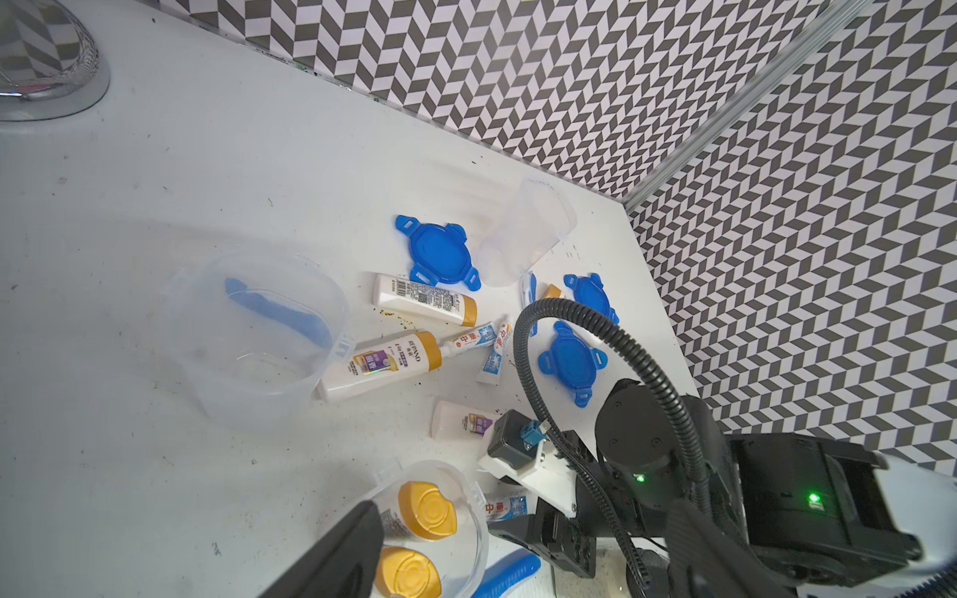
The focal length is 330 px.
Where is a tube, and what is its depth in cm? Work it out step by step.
Position in the image: (403, 295)
Endpoints: (374, 289), (476, 312)
Apparent span = √((476 − 374)² + (312 − 289)²) = 105 px
True span ≈ 12.4 cm
Distance = focal length × true span / apparent span = 330 × 12.4 / 105 = 39.0 cm
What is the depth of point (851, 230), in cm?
58.2
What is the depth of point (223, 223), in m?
0.323
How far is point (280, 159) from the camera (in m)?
0.385
